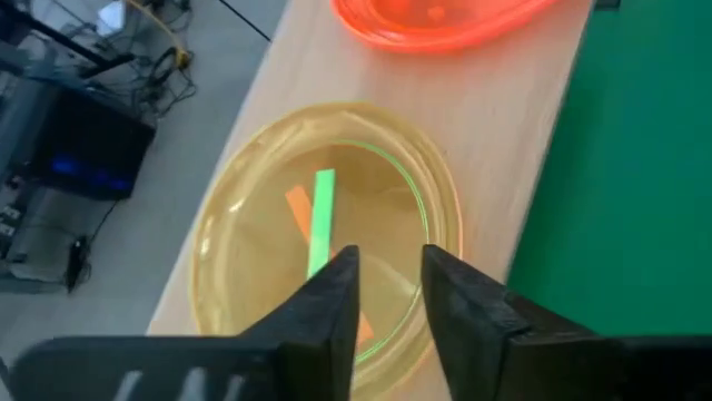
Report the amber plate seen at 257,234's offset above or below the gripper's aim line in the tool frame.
Move 3.1 centimetres down.

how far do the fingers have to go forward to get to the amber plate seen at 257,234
Looks like 8.9 centimetres.

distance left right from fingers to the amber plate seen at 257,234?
Close to 6.8 centimetres left.

